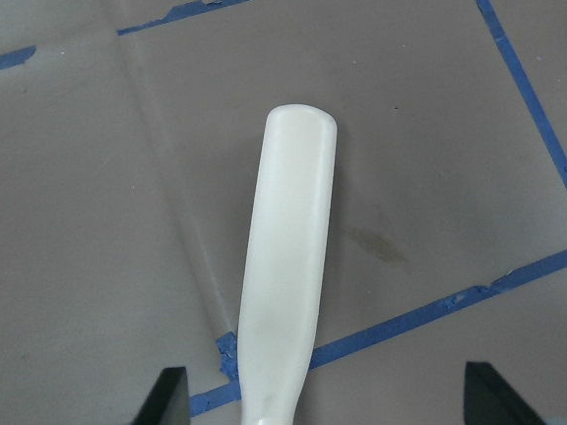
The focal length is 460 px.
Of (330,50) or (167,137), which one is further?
(330,50)

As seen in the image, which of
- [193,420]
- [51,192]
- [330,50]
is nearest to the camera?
[193,420]

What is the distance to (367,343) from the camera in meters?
0.269

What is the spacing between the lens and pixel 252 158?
28.8 cm

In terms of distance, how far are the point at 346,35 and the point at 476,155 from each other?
0.119 metres

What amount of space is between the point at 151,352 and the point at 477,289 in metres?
0.198

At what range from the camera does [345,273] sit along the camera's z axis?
0.277 metres

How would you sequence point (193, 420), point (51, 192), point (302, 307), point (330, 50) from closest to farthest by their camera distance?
point (302, 307)
point (193, 420)
point (51, 192)
point (330, 50)

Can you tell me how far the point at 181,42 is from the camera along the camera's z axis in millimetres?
301

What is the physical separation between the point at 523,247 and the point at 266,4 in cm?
23.3

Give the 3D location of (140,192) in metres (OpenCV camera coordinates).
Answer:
(-0.087, -0.012, 0.279)

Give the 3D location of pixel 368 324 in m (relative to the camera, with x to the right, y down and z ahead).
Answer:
(0.051, 0.066, 0.272)

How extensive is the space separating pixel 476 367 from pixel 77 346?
21.4 centimetres

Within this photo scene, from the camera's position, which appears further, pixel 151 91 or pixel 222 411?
pixel 151 91

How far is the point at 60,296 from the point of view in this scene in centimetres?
26.4

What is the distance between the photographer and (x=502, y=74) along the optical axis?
313mm

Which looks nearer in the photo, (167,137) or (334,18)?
(167,137)

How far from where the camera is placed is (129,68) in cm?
29.5

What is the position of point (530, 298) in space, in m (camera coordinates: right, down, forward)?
(0.153, 0.053, 0.282)

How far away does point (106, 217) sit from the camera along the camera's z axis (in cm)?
27.4

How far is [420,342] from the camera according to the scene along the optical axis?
27.2cm

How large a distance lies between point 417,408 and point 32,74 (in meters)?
0.311

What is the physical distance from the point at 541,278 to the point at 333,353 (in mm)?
140
